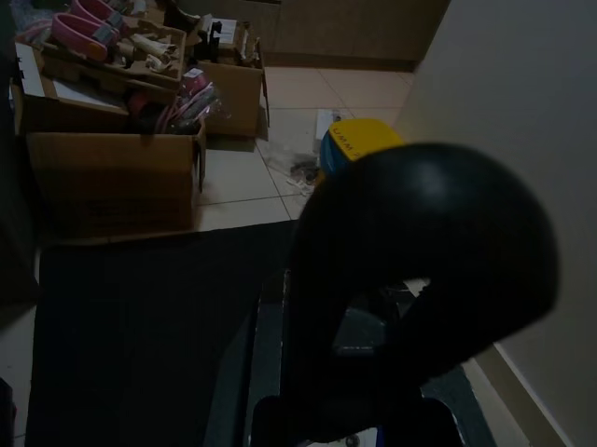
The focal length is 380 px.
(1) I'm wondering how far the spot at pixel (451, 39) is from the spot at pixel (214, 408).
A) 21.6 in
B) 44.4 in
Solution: B
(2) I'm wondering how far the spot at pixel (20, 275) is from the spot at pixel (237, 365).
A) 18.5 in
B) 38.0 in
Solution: B
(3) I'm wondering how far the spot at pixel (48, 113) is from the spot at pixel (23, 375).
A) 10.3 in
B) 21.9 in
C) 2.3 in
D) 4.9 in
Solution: B
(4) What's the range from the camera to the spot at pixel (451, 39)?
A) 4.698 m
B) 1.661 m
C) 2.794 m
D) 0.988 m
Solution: D
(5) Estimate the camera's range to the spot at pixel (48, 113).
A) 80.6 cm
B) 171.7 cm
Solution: A
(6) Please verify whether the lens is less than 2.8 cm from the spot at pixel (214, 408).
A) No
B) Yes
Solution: A
